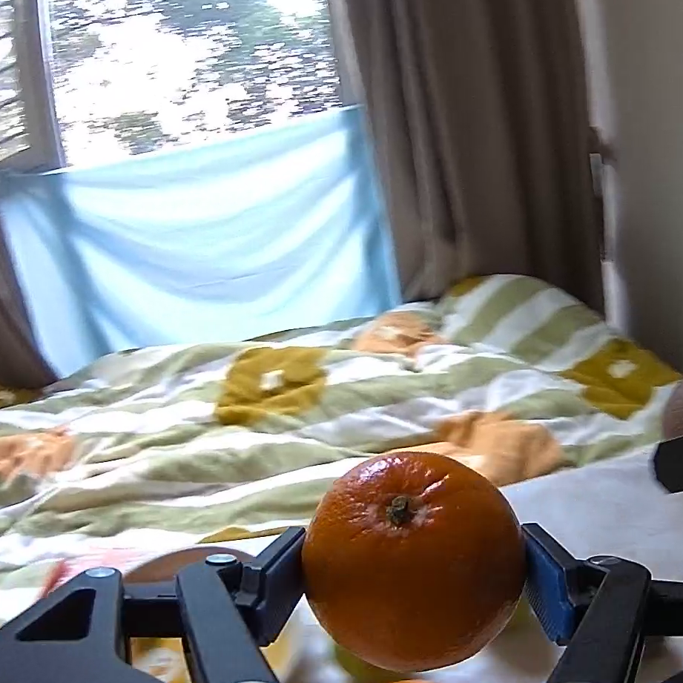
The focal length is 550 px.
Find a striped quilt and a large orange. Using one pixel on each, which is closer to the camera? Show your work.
Striped quilt: at (164, 448), depth ≈ 99.5 cm
Large orange: at (415, 548), depth ≈ 11.7 cm
Compare the depths: 11.7 < 99.5
Closer to the camera: large orange
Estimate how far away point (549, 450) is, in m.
0.842
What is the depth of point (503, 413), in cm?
93.7
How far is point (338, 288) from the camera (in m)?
1.631
